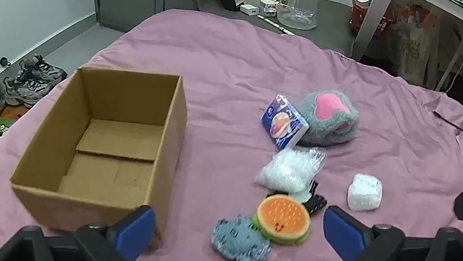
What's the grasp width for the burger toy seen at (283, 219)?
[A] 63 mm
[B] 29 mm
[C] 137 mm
A

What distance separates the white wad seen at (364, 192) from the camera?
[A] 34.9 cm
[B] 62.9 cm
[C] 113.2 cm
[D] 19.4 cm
A

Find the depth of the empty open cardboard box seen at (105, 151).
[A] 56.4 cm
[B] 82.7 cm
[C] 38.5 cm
C

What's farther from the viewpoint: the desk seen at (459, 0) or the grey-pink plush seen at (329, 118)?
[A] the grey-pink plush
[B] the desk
B

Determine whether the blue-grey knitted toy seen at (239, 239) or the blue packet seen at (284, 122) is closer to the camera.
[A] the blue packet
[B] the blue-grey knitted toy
B

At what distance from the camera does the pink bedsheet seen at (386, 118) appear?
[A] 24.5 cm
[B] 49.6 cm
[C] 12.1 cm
B

